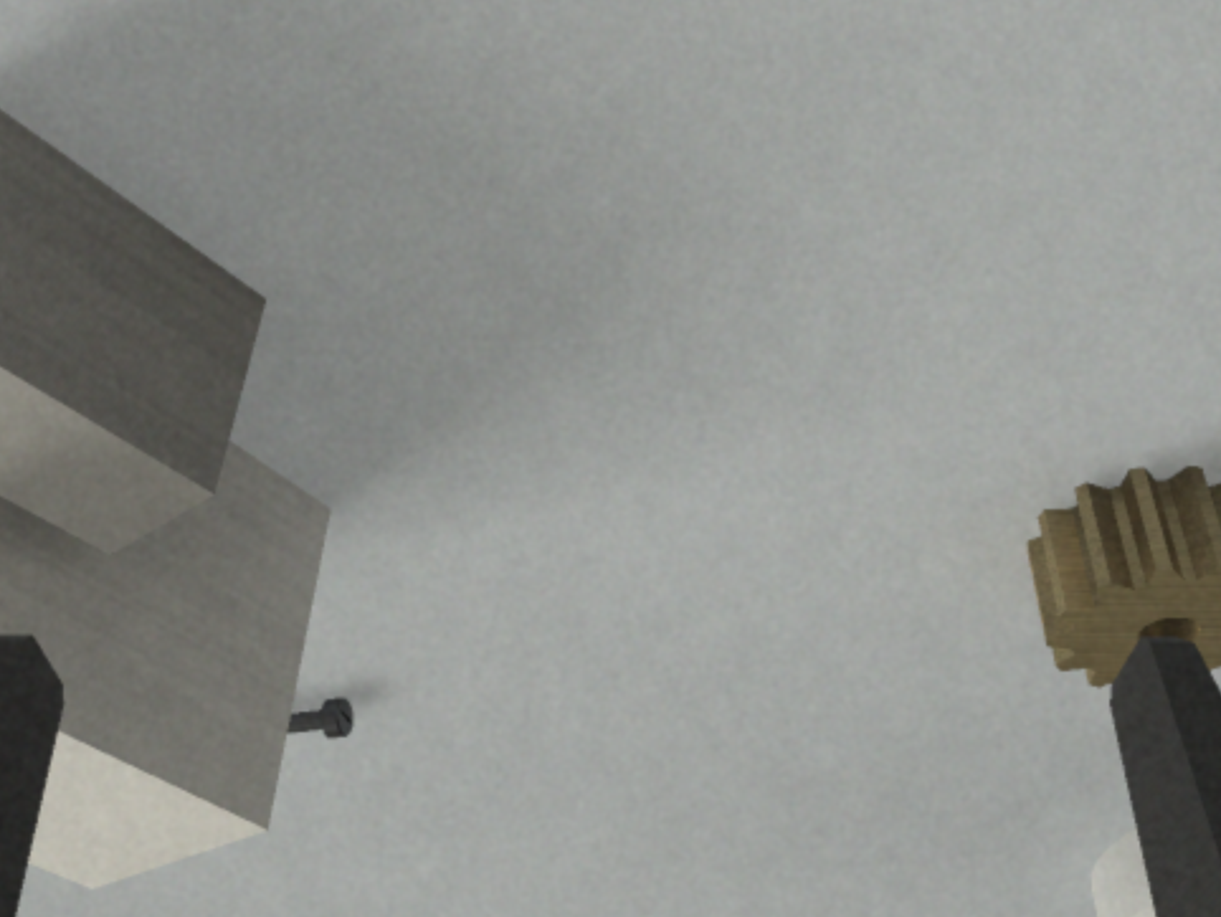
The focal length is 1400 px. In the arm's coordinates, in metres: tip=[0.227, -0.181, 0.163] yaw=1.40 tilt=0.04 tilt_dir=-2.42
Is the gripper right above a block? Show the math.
Block: pixel (31, 330)
Going straight down, the gripper lands at: (611, 159)
Gap right in the picture ~ -0.065 m
Gap up in the picture ~ -0.005 m
Picture right, in the arm's axes = (cos(yaw), sin(yaw)) = (cos(1.40), sin(1.40)) = (0.170, 0.985)
Picture up, in the arm's axes = (-sin(yaw), cos(yaw)) = (-0.985, 0.170)
Move = gap right * picture right + gap up * picture up = -0.065 * (0.170, 0.985) + (-0.005) * (-0.985, 0.170) = (-0.006, -0.065) m
New position = tip + move = (0.227, -0.181) + (-0.006, -0.065) = (0.221, -0.246) m
Length of the move = sqrt((-0.006)**2 + (-0.065)**2) = 0.065 m
Lined up (within 0.02 m)? 0.065 >= 0.02, so no
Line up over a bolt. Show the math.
Bolt: pixel (325, 718)
Going straight down, the gripper lands at: (611, 159)
Gap right in the picture ~ -0.054 m
Gap up in the picture ~ -0.136 m
Picture right, in the arm's axes = (cos(yaw), sin(yaw)) = (cos(1.40), sin(1.40)) = (0.170, 0.985)
Picture up, in the arm's axes = (-sin(yaw), cos(yaw)) = (-0.985, 0.170)
Move = gap right * picture right + gap up * picture up = -0.054 * (0.170, 0.985) + (-0.136) * (-0.985, 0.170) = (0.125, -0.076) m
New position = tip + move = (0.227, -0.181) + (0.125, -0.076) = (0.352, -0.257) m
Length of the move = sqrt(0.125**2 + (-0.076)**2) = 0.146 m
Lined up already (within 0.02 m)? 0.146 >= 0.02, so no
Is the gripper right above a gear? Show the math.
Gear: pixel (1156, 573)
Going straight down, the gripper lands at: (611, 159)
Gap right in the picture ~ 0.080 m
Gap up in the picture ~ -0.059 m
Picture right, in the arm's axes = (cos(yaw), sin(yaw)) = (cos(1.40), sin(1.40)) = (0.170, 0.985)
Picture up, in the arm's axes = (-sin(yaw), cos(yaw)) = (-0.985, 0.170)
Move = gap right * picture right + gap up * picture up = 0.080 * (0.170, 0.985) + (-0.059) * (-0.985, 0.170) = (0.072, 0.069) m
New position = tip + move = (0.227, -0.181) + (0.072, 0.069) = (0.299, -0.112) m
Length of the move = sqrt(0.072**2 + 0.069**2) = 0.100 m
Lined up (within 0.02 m)? 0.100 >= 0.02, so no
